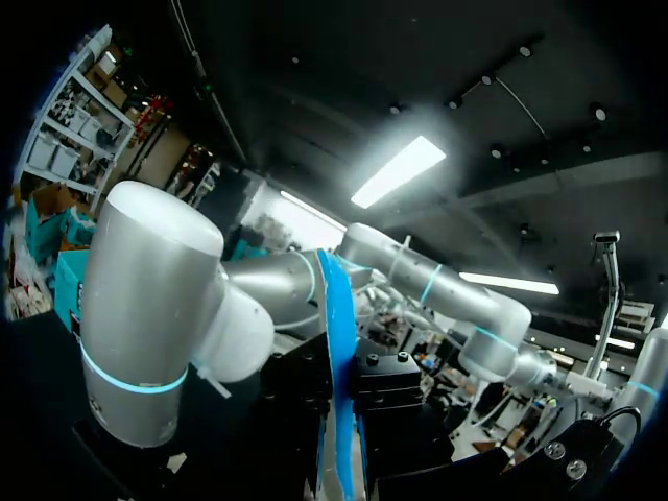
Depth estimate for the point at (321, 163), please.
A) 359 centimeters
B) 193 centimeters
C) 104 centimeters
A)
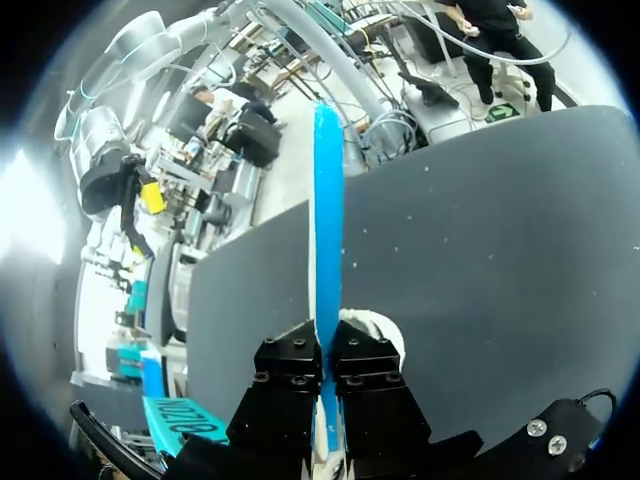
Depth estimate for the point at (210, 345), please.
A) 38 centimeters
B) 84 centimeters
A)
